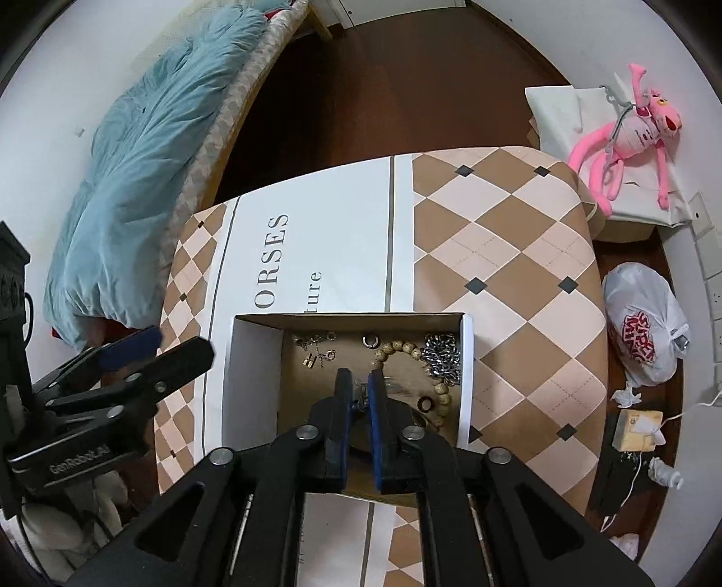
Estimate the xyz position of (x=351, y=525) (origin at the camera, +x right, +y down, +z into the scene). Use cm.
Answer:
(-0.8, 20.5, 20.1)

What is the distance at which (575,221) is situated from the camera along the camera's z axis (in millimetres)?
188

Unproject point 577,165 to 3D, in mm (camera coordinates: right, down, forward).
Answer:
(460, -297, 393)

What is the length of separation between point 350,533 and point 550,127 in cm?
83.7

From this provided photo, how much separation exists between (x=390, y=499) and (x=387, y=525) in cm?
9.3

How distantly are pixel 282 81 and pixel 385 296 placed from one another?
1.795 metres

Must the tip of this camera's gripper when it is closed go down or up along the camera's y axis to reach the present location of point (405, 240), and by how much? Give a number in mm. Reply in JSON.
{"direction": "up", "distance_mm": 97}

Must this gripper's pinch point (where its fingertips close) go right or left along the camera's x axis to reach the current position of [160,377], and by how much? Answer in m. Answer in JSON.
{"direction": "left", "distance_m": 0.089}

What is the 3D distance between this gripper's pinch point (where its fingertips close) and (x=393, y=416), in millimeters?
44

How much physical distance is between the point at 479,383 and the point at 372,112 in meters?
1.090

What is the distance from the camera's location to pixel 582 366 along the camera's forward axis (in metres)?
0.166

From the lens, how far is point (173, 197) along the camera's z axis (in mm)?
432

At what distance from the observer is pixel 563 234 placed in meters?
0.191

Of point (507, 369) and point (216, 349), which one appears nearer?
point (507, 369)

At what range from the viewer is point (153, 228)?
0.380 metres

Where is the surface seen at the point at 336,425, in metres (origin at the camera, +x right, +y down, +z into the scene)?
(-0.007, 0.037, 0.082)

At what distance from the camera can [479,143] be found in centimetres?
72.3

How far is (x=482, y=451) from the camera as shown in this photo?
18.2 cm

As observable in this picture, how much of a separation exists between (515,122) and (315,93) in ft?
3.138

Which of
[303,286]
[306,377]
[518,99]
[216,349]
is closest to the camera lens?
[306,377]

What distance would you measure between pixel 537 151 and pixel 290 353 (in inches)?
13.03

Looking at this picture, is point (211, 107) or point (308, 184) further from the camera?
point (211, 107)

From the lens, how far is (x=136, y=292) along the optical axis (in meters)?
0.349

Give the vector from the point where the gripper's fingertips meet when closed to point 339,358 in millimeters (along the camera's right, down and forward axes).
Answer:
(-19, 9, 113)

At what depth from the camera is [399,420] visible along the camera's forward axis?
0.085 m

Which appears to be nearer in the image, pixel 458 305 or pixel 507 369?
pixel 507 369

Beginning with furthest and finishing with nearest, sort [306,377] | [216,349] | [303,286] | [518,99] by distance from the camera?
1. [518,99]
2. [216,349]
3. [303,286]
4. [306,377]
